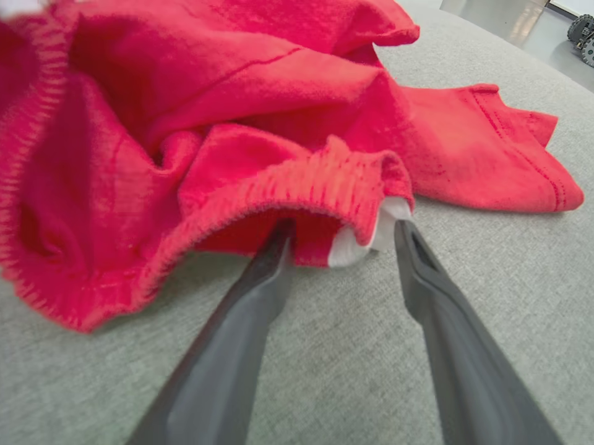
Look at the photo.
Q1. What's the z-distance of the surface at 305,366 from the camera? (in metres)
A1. Roughly 0.098 m from the viewpoint.

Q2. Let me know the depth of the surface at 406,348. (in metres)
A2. Maybe 0.106 m.

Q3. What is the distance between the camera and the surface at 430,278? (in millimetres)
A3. The camera is 76 mm from the surface at 430,278.

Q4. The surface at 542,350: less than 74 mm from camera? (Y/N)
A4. N

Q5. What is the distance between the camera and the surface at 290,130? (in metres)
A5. The camera is 0.119 m from the surface at 290,130.

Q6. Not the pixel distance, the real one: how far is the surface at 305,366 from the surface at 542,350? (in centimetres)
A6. ~10.4 cm

